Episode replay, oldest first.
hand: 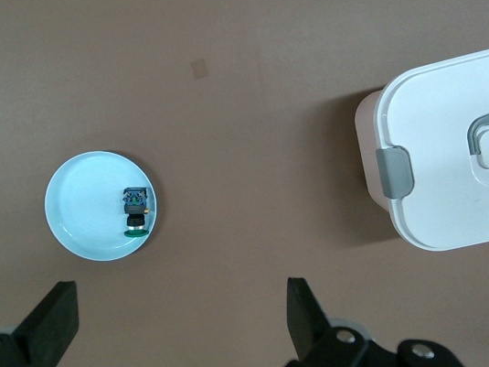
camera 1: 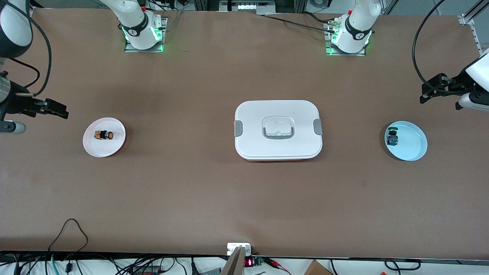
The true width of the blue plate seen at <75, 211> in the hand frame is 184 mm.
